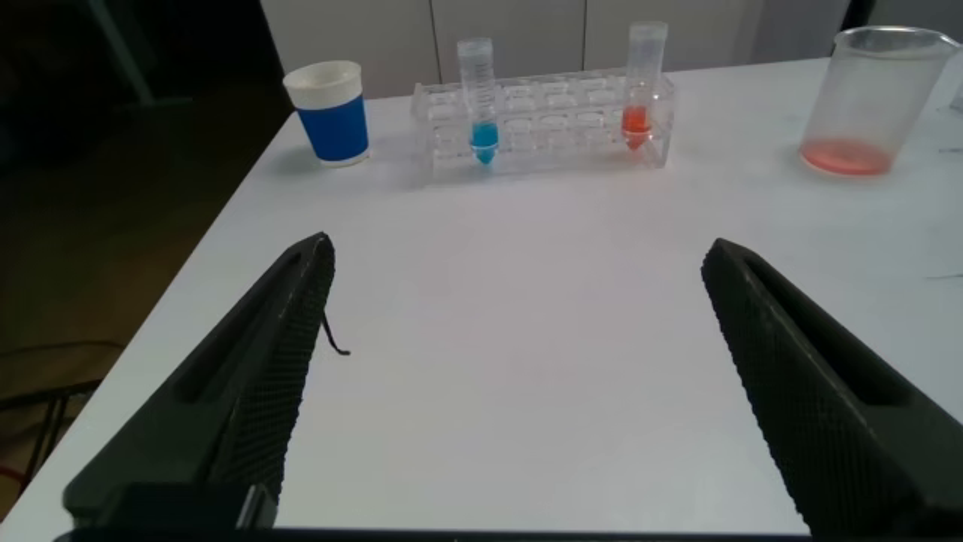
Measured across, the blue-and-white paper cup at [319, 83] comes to 6.2 centimetres.
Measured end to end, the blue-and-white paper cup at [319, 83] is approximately 10.7 centimetres.
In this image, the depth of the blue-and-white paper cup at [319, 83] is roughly 50.9 centimetres.
